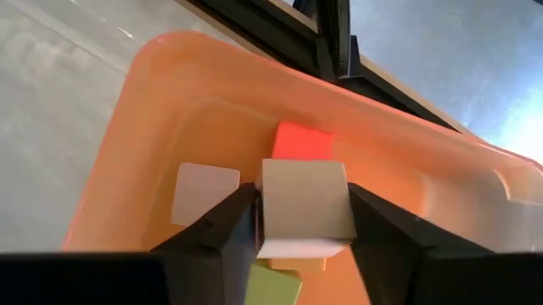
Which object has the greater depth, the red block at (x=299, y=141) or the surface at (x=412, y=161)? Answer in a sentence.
Of the red block at (x=299, y=141) and the surface at (x=412, y=161), the more distant from the viewpoint is the surface at (x=412, y=161).
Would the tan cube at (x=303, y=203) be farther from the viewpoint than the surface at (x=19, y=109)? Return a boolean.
false
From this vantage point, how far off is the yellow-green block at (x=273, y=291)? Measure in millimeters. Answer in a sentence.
The camera sees the yellow-green block at (x=273, y=291) at a depth of 144 millimeters.
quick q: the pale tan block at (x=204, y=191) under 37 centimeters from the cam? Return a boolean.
true
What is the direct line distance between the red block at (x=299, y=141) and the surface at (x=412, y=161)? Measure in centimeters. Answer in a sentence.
A string stretched from the red block at (x=299, y=141) to the surface at (x=412, y=161) would measure 8.5 centimeters.
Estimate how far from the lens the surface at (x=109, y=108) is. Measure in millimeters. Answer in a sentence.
The surface at (x=109, y=108) lies at roughly 170 millimeters from the camera.
